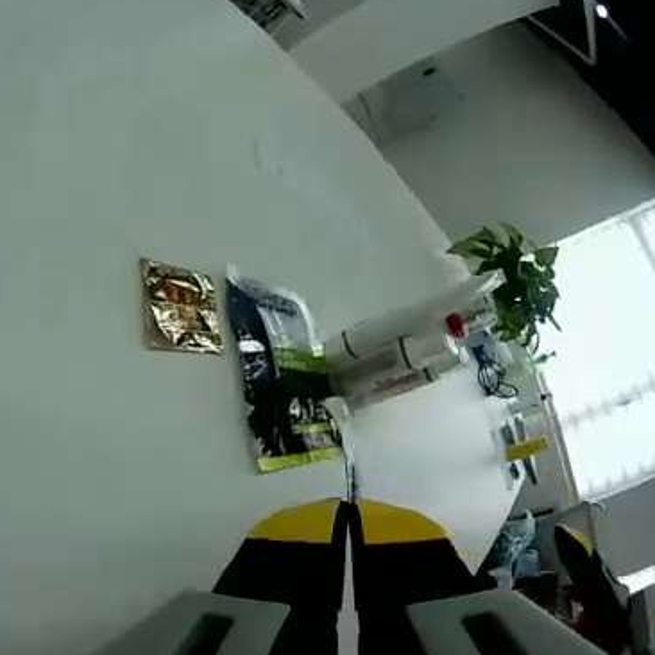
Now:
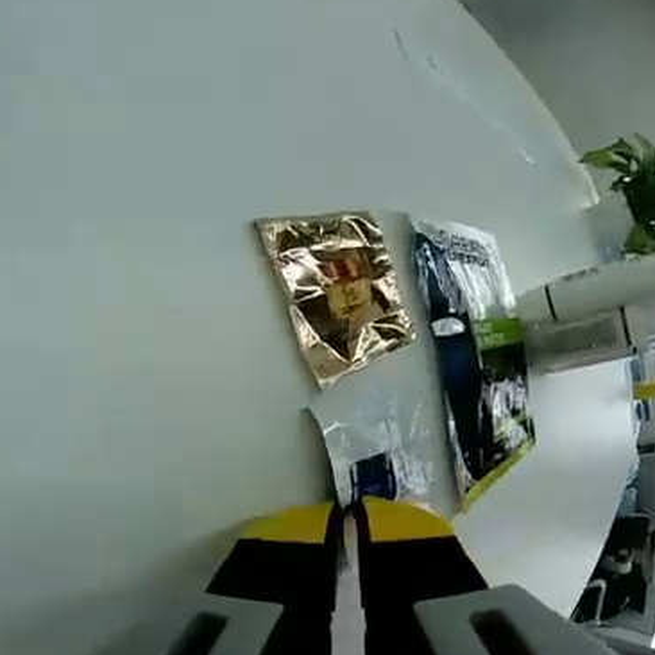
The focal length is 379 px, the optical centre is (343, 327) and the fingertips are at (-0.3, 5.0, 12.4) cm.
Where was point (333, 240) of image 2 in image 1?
[181, 281]
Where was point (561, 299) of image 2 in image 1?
[353, 339]
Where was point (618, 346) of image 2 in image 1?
[399, 368]
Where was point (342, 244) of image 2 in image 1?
[185, 284]
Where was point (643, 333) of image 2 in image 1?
[420, 356]
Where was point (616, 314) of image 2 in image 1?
[396, 344]
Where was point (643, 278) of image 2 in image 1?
[416, 314]
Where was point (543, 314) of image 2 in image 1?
[340, 351]
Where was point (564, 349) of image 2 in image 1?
[359, 376]
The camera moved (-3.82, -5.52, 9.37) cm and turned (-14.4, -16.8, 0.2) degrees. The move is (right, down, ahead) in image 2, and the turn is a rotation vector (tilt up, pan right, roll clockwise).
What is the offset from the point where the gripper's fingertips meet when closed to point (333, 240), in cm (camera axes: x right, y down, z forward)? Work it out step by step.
Same point in image 1: (181, 281)
Lens distortion: small
Without the rotation = (181, 281) rotated by (14.4, 16.8, -0.2) degrees = (295, 187)
Disparity in y = 187 - 240 = -53 px
Pixels from centre = 187 - 327 = -140 px
Depth = (focal length * move down - pixels from centre * move ahead) / disparity = (379 * (-5.52) - (-140) * 9.37) / (-53) = (-2092.08 - (-1311.8)) / (-53) = -780.28 / (-53) = 14.7 cm
Right of the camera = (x - centre x) * depth / focal length = (333 - 343) * 14.7 / 379 = -0.4 cm
Down from the camera = (y - centre y) * depth / focal length = (240 - 327) * 14.7 / 379 = -3.4 cm
Offset = (right, down, depth) - fingertips = (-0.4, -3.4, 14.7) - (-0.3, 5.0, 12.4) = (-0.1, -8.4, 2.3) cm
Between the fingers? no
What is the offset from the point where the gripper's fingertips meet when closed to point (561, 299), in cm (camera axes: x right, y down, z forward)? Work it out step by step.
Same point in image 1: (353, 339)
Lens distortion: too large to triangulate
Depth by eye: about 21.8 cm
Right of the camera: about 14.2 cm
Down from the camera: about -1.8 cm
Offset = (right, down, depth) - fingertips = (14.2, -1.8, 21.8) - (-0.3, 5.0, 12.4) = (14.5, -6.8, 9.4) cm
Between the fingers? no
